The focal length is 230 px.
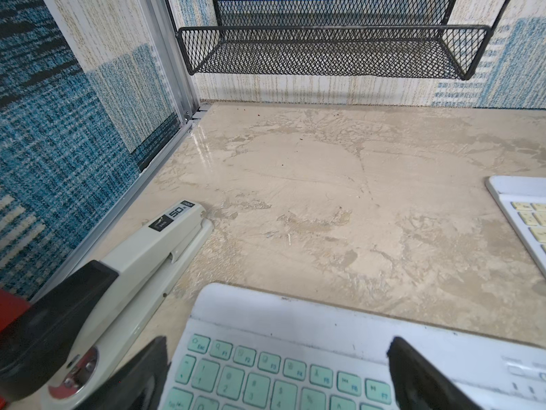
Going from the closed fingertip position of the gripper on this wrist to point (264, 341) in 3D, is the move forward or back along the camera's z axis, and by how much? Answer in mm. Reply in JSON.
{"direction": "forward", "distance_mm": 62}

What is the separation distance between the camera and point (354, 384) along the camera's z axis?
13.7 cm

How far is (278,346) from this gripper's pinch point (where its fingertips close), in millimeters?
71

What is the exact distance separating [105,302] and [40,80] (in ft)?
0.81

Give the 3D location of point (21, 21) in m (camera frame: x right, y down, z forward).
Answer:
(-0.239, -0.164, 0.225)

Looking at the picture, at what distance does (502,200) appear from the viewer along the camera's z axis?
21.0 cm

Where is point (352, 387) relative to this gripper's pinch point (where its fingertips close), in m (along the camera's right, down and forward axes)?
(0.043, 0.053, 0.039)

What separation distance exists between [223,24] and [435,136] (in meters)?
0.36

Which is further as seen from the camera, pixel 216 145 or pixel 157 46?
pixel 157 46

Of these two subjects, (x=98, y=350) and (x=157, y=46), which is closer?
(x=98, y=350)

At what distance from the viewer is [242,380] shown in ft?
0.48

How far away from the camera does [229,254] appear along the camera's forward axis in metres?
0.20

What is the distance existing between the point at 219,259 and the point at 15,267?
214 mm

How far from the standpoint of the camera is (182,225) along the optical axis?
19.2 cm

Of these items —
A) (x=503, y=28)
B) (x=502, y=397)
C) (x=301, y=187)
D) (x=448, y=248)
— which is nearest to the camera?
(x=502, y=397)

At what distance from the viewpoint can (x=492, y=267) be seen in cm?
17.2

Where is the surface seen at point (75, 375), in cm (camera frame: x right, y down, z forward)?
(-12.3, 10.0, 15.2)

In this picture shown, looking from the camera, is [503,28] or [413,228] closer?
[413,228]

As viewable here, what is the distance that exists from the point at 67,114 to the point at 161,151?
0.336 ft

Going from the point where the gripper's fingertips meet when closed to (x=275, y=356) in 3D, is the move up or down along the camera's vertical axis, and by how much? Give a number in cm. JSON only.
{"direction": "down", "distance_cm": 4.4}

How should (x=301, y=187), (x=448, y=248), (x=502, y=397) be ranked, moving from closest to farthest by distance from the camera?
(x=502, y=397), (x=448, y=248), (x=301, y=187)

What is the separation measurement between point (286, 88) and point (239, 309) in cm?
34.7

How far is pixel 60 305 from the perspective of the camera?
0.13 metres

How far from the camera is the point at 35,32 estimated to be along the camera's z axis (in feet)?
0.77

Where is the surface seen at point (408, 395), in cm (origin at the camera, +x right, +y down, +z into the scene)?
(4.9, 6.4, 8.1)

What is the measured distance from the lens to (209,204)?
244 mm

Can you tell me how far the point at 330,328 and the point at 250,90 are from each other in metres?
0.37
